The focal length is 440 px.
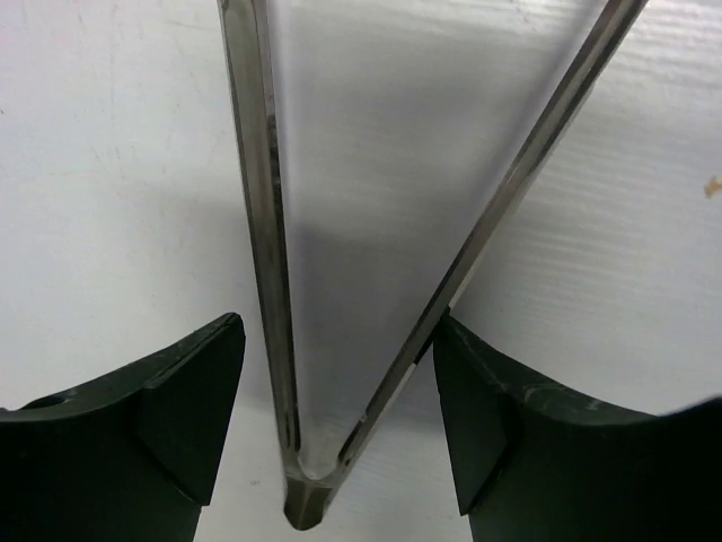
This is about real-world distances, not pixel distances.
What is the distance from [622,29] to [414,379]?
119 millimetres

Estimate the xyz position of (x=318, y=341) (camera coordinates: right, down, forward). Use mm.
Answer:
(-13, 25, 165)

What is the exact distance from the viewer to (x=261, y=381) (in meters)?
0.181

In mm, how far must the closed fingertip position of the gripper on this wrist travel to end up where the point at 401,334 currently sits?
23

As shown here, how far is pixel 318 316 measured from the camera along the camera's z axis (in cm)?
16.0

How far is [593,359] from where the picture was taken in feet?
0.460

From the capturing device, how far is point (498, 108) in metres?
0.115

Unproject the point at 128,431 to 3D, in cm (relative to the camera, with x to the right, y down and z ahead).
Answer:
(-3.8, 2.7, 7.5)

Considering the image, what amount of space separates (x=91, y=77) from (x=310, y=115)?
7.5 cm

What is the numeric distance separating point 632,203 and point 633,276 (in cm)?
2.2

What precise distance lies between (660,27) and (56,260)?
21.4cm

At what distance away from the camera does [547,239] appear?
0.418ft

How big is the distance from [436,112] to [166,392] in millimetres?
96

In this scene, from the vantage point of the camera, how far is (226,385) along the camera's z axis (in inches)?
5.14

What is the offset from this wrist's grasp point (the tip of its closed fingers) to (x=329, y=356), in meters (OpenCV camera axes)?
(-0.003, 0.014, 0.017)

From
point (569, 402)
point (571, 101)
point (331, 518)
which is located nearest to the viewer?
point (569, 402)

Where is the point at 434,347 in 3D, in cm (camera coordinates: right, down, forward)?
(2.7, 2.3, 14.5)

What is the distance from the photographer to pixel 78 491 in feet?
0.209

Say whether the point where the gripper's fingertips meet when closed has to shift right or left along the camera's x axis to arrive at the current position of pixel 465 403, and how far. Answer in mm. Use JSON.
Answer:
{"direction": "right", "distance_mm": 32}

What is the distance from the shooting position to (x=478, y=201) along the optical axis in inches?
5.01

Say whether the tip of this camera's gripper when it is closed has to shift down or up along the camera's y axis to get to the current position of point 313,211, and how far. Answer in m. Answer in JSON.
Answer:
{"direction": "up", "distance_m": 0.037}

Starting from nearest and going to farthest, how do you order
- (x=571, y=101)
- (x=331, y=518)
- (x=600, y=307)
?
(x=571, y=101), (x=600, y=307), (x=331, y=518)

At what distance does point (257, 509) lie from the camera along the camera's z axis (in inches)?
8.82

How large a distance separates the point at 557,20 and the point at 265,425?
177 millimetres

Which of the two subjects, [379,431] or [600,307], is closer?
[600,307]

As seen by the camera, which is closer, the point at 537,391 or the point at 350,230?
the point at 537,391
